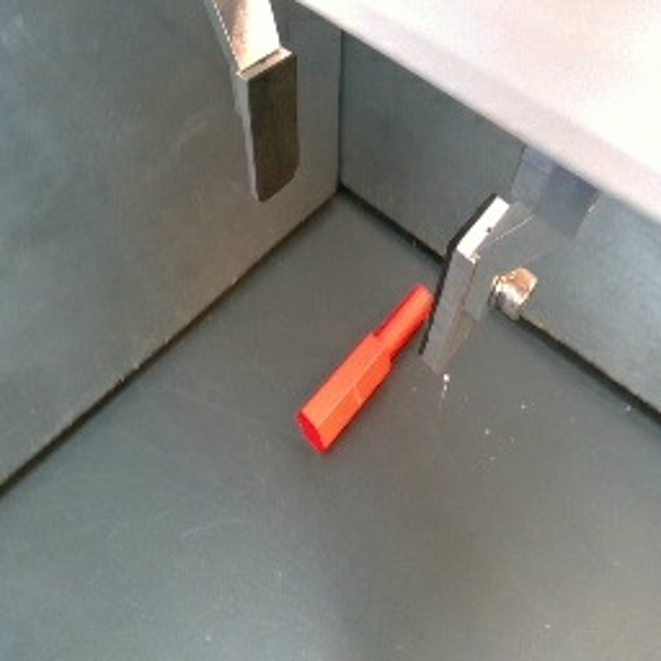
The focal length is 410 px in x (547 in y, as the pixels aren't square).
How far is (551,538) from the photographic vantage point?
194 mm

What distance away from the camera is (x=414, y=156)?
0.294 meters

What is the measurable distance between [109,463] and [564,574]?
236 millimetres

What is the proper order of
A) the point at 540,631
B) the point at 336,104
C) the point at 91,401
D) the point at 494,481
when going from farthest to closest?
the point at 336,104 → the point at 91,401 → the point at 494,481 → the point at 540,631

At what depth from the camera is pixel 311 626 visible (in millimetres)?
180

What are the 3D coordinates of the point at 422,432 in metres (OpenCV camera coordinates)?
(0.055, 0.041, 0.224)

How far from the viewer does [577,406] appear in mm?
228

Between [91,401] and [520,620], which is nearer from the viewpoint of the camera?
[520,620]

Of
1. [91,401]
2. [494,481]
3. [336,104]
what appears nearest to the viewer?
[494,481]

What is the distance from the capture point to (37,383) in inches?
8.66

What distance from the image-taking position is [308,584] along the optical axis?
189 mm

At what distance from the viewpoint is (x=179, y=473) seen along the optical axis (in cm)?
21.8

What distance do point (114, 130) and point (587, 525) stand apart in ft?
0.997

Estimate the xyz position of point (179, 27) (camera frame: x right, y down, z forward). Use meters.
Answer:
(-0.092, -0.148, 0.258)

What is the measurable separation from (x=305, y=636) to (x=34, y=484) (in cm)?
16.0

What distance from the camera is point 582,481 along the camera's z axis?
0.206 metres

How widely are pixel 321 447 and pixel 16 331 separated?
6.71 inches

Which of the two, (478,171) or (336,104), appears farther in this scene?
(336,104)

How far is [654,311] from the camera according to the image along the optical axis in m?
0.217

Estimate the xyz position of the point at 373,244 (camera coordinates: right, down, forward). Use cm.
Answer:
(3.8, -5.0, 30.2)

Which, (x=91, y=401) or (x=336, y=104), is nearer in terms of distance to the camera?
(x=91, y=401)

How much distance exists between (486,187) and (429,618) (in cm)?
19.8

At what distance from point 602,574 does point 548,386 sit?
0.259ft
